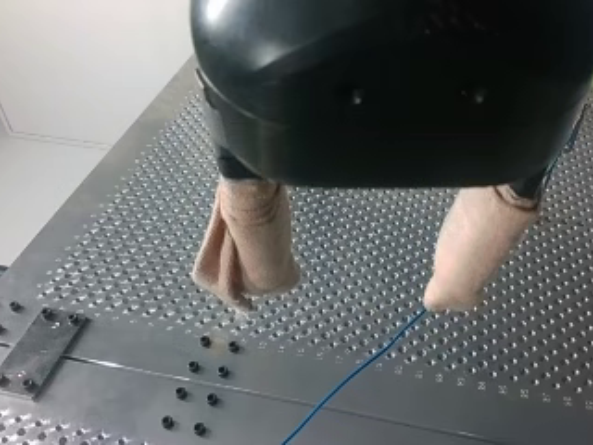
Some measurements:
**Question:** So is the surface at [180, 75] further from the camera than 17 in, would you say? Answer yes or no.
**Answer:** yes

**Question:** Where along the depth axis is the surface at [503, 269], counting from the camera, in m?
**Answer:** 0.641 m

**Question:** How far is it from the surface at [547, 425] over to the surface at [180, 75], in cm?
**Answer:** 79.9 cm

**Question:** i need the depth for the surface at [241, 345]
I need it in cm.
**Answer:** 57.1 cm

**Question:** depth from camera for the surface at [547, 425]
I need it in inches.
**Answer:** 19.4 in

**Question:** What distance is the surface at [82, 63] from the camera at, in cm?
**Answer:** 176.3 cm

